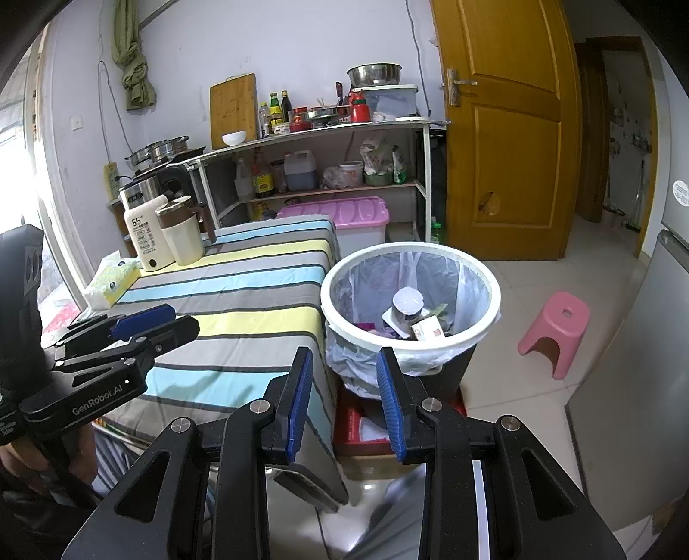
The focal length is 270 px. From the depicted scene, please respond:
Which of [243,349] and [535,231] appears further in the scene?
[535,231]

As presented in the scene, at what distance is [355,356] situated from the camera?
29.7 cm

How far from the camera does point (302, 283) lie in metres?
0.39

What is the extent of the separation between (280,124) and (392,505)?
1.50 m

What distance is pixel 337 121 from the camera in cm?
96.3

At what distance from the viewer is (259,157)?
1.24 meters

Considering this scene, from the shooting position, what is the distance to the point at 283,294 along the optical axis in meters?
0.37

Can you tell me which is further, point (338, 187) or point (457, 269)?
point (338, 187)

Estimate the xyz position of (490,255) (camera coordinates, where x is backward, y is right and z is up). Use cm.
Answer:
(-127.0, 80.0, 18.4)

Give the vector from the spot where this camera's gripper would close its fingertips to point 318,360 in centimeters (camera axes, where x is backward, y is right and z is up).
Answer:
(-16.2, -2.9, -4.3)

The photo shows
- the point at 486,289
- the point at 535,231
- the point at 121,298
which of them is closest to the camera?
the point at 486,289

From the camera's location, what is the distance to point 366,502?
1.614ft

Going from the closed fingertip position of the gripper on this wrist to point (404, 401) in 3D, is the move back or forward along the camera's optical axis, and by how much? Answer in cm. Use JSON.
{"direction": "back", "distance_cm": 4.6}

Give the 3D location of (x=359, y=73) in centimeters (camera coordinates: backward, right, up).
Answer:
(-92.5, 7.8, 100.7)

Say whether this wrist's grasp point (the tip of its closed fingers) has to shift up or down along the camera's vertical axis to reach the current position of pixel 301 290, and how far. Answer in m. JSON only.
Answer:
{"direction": "up", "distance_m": 0.036}

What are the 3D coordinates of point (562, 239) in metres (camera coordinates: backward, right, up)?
(-1.144, 1.297, 0.298)

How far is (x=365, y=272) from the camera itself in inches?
17.41

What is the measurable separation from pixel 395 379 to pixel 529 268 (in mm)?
1516

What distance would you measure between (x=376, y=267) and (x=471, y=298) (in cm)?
16.8

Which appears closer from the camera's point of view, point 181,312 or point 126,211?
point 181,312

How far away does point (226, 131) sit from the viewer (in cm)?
123.1

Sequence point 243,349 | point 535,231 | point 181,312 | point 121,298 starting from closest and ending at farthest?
point 243,349
point 181,312
point 121,298
point 535,231

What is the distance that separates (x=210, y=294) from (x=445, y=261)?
0.39 metres

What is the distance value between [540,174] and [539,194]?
107 millimetres

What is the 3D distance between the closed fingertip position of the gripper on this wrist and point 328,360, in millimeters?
210

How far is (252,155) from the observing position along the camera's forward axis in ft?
4.06

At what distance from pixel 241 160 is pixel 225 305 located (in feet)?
3.97
